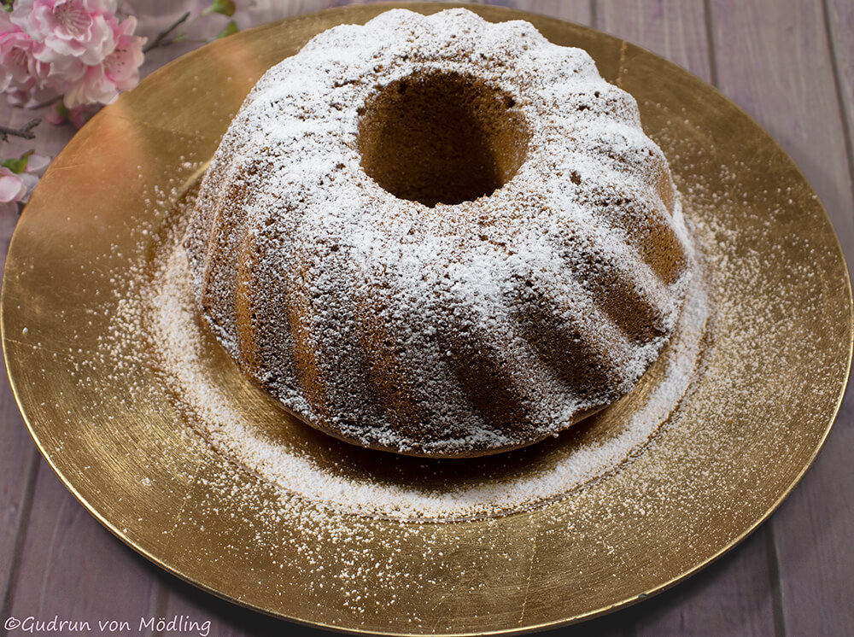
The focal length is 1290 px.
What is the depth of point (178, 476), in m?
0.513
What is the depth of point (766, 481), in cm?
51.0
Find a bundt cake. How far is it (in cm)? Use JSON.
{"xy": [441, 235], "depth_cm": 48.7}
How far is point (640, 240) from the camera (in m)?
0.518
